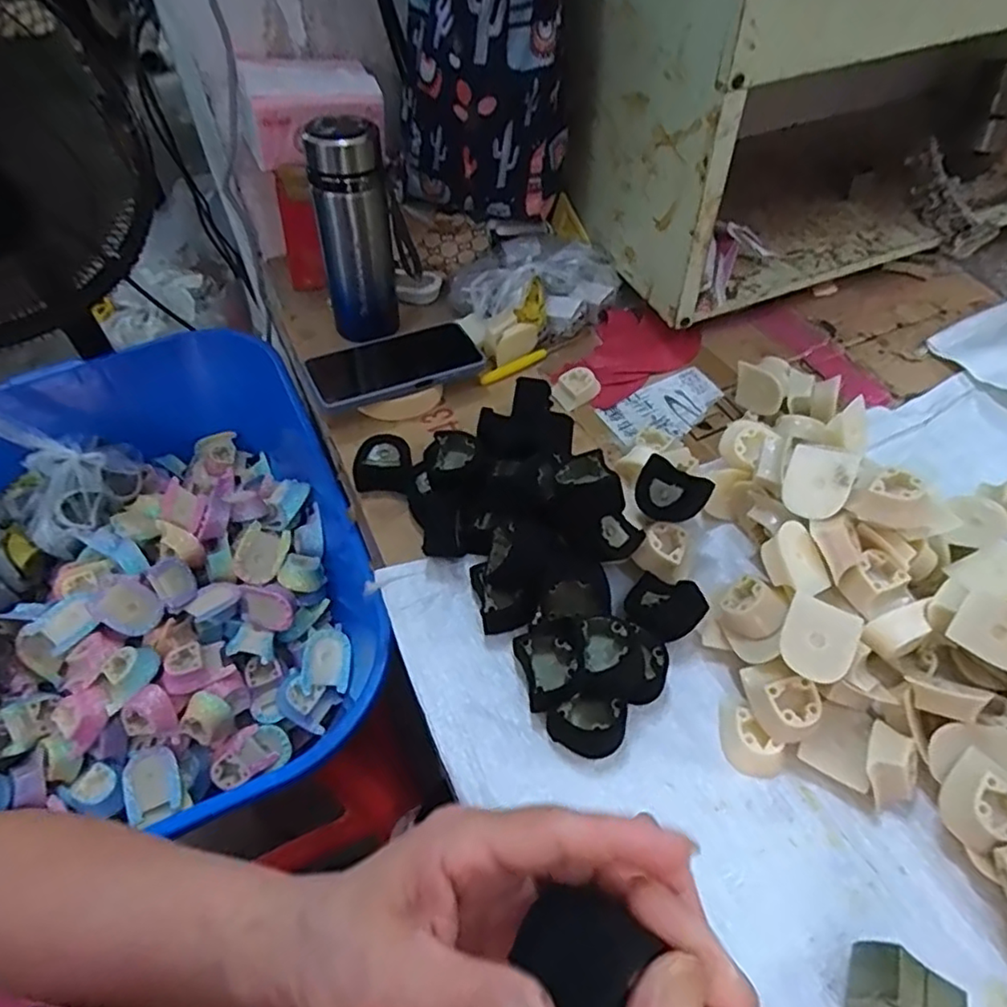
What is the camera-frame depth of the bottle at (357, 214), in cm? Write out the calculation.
Opposite edges: (336, 116), (366, 343)
Real size parallel to the image plane ≈ 22.6 cm
Size in the image = √((366 − 336)² + (343 − 116)²) = 229 px
Focal length ≈ 630 px
Depth = focal length × real size ÷ size in the image = 630 × 22.6 ÷ 229 = 62.2 cm
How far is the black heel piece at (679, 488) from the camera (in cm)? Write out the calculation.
Opposite edges: (638, 475), (703, 508)
Real size parallel to the image plane ≈ 5.5 cm
Size in the image = √((703 − 638)² + (508 − 475)²) = 73 px
Depth = focal length × real size ÷ size in the image = 630 × 5.5 ÷ 73 = 47.5 cm
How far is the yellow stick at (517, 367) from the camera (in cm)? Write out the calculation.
Opposite edges: (479, 383), (547, 352)
Real size parallel to the image plane ≈ 7.7 cm
Size in the image = √((547 − 479)² + (383 − 352)²) = 75 px
Depth = focal length × real size ÷ size in the image = 630 × 7.7 ÷ 75 = 64.7 cm
